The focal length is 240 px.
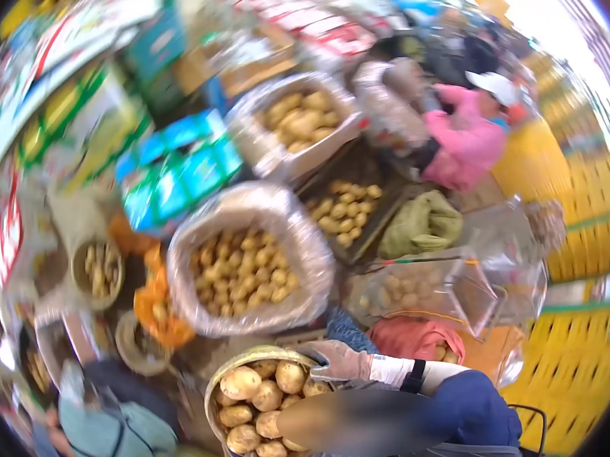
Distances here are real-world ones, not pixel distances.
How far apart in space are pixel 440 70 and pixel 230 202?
6.013ft

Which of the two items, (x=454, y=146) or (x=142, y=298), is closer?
(x=142, y=298)

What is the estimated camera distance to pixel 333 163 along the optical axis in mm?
1075

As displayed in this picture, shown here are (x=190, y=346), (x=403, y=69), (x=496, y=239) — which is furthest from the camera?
(x=403, y=69)

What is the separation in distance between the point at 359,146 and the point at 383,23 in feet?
3.123

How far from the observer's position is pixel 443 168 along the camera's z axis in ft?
3.471

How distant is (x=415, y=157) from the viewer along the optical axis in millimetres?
1230

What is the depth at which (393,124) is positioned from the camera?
1.125 metres

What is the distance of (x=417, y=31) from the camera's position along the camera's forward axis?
47.48 inches

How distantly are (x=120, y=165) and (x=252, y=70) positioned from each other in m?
0.715

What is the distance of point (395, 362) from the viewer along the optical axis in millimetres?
342

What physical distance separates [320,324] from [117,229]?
109.3cm

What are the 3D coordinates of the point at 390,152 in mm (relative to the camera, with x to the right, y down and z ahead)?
(488, -430, 1221)

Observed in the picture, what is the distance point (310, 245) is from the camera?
0.813 meters

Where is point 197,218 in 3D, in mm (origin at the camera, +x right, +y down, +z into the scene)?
(-366, -32, 744)

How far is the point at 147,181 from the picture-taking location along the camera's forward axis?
2.233 feet

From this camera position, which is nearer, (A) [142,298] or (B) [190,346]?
(A) [142,298]

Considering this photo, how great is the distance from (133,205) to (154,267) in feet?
1.145

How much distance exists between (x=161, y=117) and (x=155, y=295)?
101.5 centimetres

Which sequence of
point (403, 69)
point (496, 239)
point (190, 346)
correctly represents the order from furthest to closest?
point (403, 69) → point (190, 346) → point (496, 239)

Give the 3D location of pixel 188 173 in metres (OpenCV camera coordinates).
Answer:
(-0.408, -0.192, 0.736)

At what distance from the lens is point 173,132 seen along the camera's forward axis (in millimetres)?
747
